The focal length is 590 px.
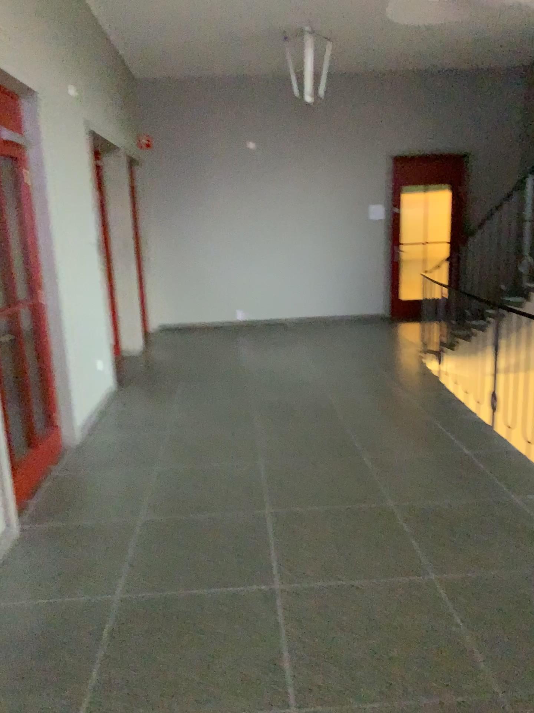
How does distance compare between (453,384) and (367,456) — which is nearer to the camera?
(367,456)

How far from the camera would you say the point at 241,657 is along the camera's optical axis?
7.09 ft

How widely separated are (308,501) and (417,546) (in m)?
0.69

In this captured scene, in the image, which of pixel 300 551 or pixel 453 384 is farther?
pixel 453 384

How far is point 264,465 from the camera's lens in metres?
3.85

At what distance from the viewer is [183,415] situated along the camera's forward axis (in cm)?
488

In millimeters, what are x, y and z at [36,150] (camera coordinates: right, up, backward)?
(-1455, 1255, -3738)

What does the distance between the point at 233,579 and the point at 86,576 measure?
670 mm

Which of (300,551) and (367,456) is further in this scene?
(367,456)

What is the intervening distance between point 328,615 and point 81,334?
10.1ft

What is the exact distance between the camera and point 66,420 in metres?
4.13

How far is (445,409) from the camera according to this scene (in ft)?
15.7

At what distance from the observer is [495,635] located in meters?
2.22

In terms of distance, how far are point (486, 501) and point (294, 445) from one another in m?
1.36

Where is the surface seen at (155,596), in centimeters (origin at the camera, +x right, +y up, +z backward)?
(-47, -106, -252)

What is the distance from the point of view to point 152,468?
3859 millimetres

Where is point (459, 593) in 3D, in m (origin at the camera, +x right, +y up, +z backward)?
(0.81, -1.03, -2.48)

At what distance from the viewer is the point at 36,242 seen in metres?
3.76

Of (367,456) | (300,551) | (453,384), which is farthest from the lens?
(453,384)

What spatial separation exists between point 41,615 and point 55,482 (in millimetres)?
1353

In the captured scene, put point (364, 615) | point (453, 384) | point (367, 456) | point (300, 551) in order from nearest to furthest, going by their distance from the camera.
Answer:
point (364, 615) < point (300, 551) < point (367, 456) < point (453, 384)

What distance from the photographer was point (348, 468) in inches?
148

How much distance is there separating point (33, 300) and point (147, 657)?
7.56 feet
